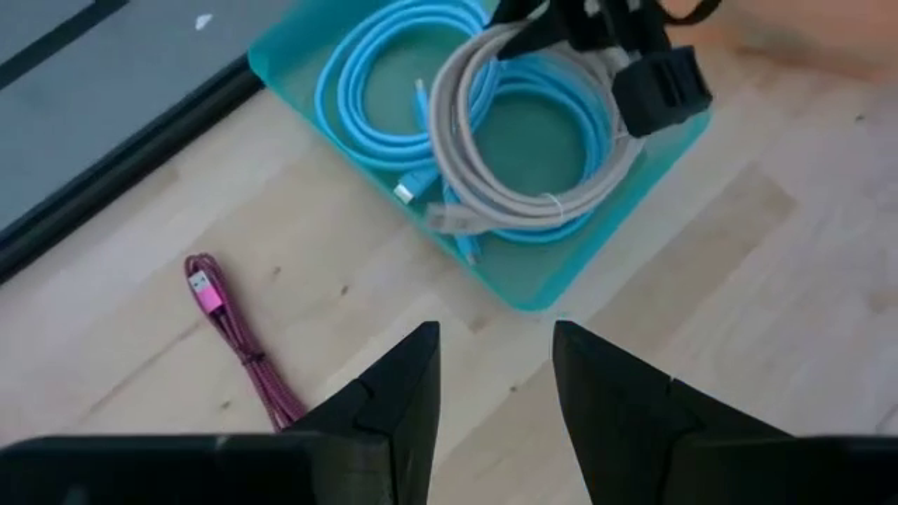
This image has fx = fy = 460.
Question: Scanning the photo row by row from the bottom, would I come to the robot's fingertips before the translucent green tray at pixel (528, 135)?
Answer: Yes.

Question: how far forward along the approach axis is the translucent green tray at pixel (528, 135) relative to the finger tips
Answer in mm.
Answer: About 265 mm.

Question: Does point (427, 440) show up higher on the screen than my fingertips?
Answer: No.

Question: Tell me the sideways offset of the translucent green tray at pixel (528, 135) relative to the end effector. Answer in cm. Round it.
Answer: 5 cm right.

